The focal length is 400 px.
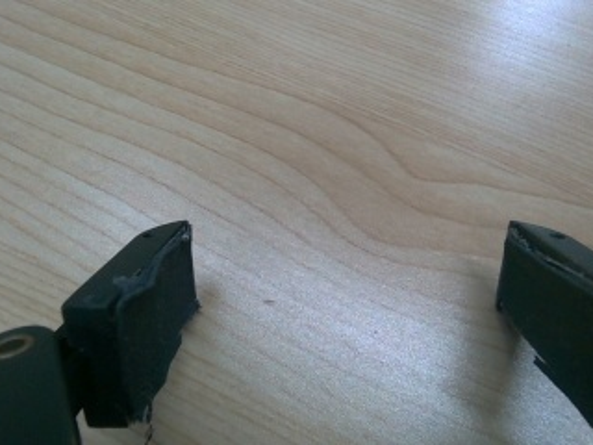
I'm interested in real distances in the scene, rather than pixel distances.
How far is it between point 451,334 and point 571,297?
39 mm

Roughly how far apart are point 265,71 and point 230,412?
11.1 centimetres

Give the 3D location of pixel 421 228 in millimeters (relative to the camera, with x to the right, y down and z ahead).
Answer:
(36, 2, 115)

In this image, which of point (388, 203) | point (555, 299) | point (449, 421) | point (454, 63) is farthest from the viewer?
point (454, 63)

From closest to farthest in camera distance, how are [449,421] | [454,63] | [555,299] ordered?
[555,299] < [449,421] < [454,63]

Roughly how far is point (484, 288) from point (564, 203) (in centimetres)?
4.0

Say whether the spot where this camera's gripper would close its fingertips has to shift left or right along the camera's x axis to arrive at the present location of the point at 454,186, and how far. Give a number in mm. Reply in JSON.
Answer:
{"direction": "right", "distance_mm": 35}

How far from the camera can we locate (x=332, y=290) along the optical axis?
10.6cm

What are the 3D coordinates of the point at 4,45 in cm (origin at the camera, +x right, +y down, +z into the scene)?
(-11.0, -6.7, 15.5)

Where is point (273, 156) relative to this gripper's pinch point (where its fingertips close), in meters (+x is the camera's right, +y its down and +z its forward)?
(-0.021, -0.027, 0.016)

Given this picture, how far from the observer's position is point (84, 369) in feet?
0.21

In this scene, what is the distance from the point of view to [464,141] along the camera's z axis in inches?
5.09

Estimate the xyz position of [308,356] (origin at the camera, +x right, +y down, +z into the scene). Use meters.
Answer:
(0.003, 0.033, 0.099)

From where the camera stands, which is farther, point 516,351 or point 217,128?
point 217,128

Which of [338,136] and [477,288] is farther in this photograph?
[338,136]

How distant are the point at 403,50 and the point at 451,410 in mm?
123

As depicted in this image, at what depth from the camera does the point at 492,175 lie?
12.3cm

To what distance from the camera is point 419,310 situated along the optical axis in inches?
4.07

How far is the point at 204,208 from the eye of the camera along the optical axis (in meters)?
0.12

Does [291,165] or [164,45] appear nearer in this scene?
[291,165]

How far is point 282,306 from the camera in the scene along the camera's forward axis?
0.10m

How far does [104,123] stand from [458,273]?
12.1cm

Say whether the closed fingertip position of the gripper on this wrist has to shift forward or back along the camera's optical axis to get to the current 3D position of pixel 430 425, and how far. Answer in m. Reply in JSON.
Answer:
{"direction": "back", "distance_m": 0.021}

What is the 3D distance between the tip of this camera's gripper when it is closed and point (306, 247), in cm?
1.0

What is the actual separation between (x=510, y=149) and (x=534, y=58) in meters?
0.05

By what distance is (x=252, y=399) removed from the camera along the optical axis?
0.309 feet

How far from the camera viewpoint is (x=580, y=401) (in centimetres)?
6.6
